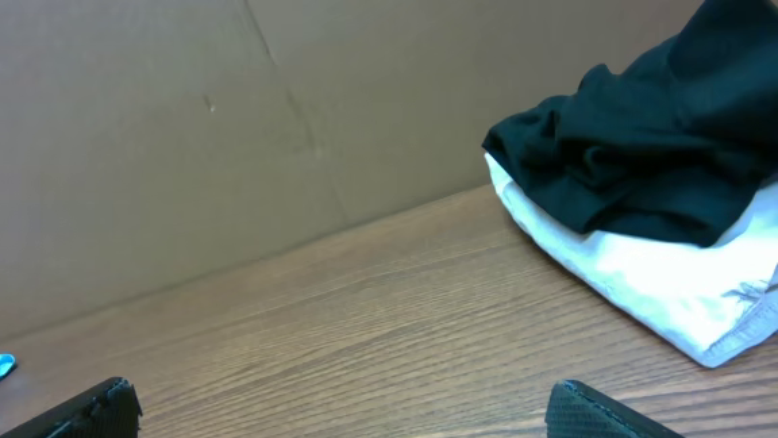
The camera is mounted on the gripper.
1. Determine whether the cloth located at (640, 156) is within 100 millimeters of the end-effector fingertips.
No.
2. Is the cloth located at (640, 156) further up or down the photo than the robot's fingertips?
Up.
